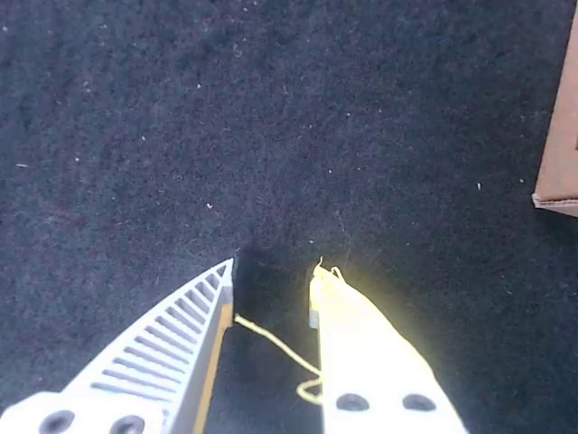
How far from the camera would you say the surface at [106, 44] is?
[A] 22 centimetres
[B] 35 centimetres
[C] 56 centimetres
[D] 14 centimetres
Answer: [D] 14 centimetres
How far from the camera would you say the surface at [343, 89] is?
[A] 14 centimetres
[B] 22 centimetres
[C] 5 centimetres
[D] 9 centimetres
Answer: [A] 14 centimetres
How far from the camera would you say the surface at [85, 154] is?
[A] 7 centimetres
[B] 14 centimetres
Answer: [B] 14 centimetres
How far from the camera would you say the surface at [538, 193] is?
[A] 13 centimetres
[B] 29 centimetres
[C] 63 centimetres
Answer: [A] 13 centimetres
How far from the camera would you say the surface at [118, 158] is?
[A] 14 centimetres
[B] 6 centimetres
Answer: [A] 14 centimetres
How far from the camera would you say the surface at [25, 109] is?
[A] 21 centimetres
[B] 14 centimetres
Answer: [B] 14 centimetres
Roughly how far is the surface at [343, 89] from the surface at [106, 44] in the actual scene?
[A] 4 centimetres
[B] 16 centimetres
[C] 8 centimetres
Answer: [C] 8 centimetres
